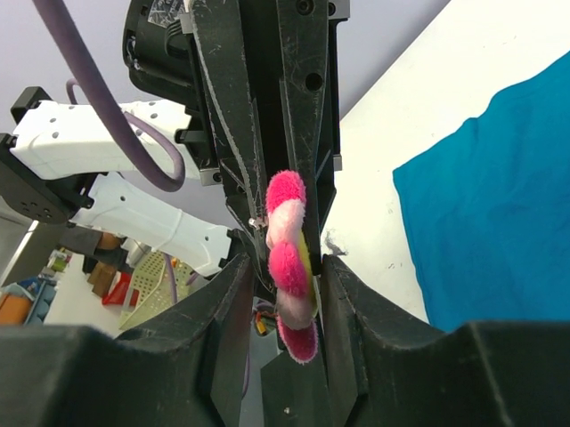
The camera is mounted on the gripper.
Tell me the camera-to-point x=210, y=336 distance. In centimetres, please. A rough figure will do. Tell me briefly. Around 7 cm.
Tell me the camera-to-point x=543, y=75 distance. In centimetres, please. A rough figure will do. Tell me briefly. Around 42 cm.
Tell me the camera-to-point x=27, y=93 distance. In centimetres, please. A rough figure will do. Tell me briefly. Around 39 cm.
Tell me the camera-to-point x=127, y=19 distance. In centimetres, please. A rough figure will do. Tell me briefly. Around 24 cm.
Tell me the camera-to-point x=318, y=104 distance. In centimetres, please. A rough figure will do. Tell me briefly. Around 17 cm.
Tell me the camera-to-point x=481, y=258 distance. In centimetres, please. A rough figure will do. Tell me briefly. Around 39 cm.
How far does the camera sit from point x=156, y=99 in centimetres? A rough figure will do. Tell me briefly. About 72 cm from the camera.
